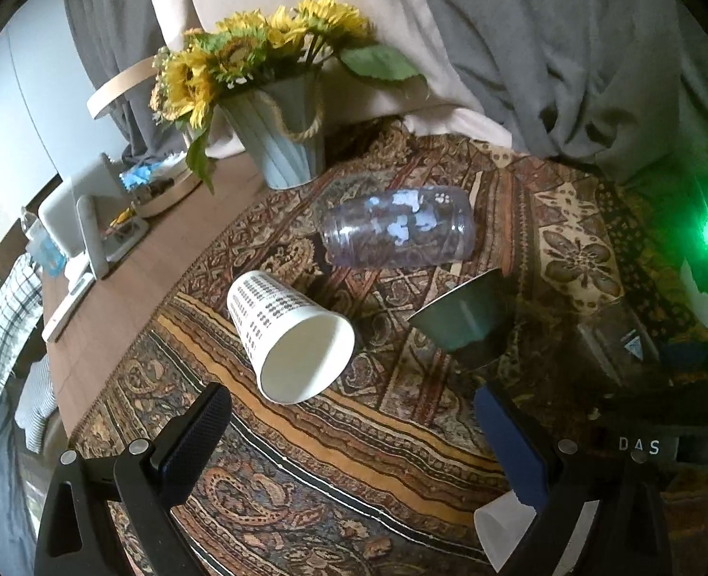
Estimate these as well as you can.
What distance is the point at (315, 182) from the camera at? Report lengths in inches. approx. 16.0 inches
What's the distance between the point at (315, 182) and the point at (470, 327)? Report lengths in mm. approx. 320 millimeters
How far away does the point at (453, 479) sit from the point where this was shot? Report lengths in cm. approx. 15.1 centimeters
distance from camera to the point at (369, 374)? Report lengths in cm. approx. 20.9 centimeters
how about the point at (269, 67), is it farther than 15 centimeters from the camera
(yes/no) yes
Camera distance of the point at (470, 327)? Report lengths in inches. approx. 6.7 inches
